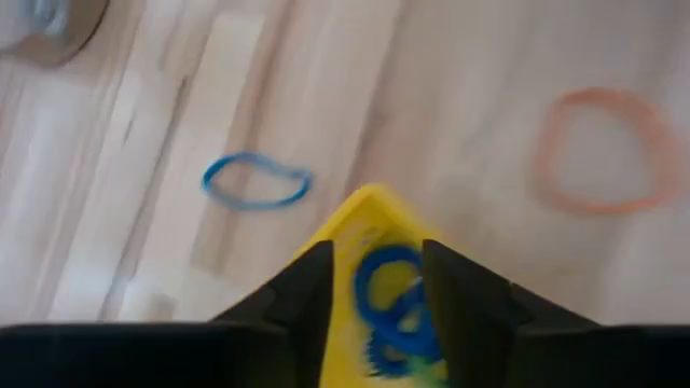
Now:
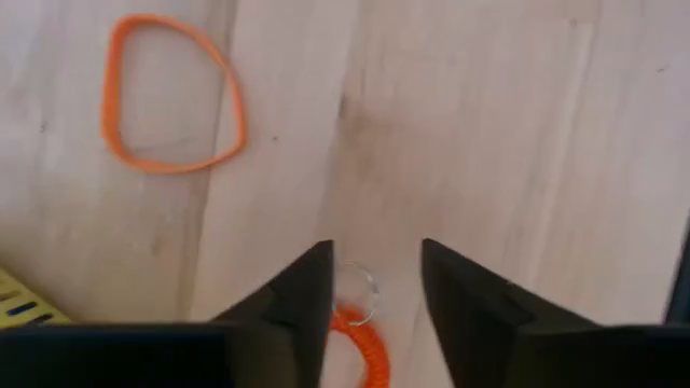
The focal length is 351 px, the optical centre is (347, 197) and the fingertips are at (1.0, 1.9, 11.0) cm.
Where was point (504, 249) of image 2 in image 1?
out of view
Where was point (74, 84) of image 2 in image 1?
[514, 139]
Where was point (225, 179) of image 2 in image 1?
[645, 220]
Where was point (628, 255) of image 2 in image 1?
out of view
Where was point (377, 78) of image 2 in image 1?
out of view
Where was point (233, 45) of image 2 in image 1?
[666, 113]
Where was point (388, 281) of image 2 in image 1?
out of view
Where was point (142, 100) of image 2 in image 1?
[570, 153]
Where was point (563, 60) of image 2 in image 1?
out of view
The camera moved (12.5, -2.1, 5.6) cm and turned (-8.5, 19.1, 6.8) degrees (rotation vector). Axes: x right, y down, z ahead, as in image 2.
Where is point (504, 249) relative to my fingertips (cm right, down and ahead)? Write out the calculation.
Same point in image 1: out of view, so can't triangulate
Depth by eye ≈ 14.2 cm
Right of the camera = (x - centre x) × depth / focal length = (504 - 347) × 14.2 / 351 = 6.4 cm
Down from the camera = (y - centre y) × depth / focal length = (249 - 197) × 14.2 / 351 = 2.1 cm
From the fingertips = (right, down, depth) - fingertips = (6.4, 2.1, 14.2) - (1.0, 1.9, 11.0) = (5.4, 0.2, 3.2) cm
If I closed now, would that point be between the fingertips? no
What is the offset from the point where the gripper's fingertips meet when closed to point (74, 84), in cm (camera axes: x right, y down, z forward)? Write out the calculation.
Same point in image 1: (514, 139)
Lens distortion: small
With the camera's turn undone = (514, 139) rotated by (8.5, -19.1, -6.8) degrees = (379, 79)
Parallax in x = 379 - 74 = 305 px
Pixels from centre = 379 - 347 = 32 px
Depth = (focal length × move right - pixels from centre × move ahead) / parallax = (351 × 12.5 - 32 × 5.6) / 305 = (4387.5 - 179.2) / 305 = 4208.3 / 305 = 13.8 cm
Right of the camera ≈ -10.9 cm
Down from the camera ≈ -4.5 cm
From the fingertips = (right, down, depth) - fingertips = (-10.9, -4.5, 13.8) - (1.0, 1.9, 11.0) = (-11.9, -6.4, 2.8) cm
If I closed now, would that point be between the fingertips? no
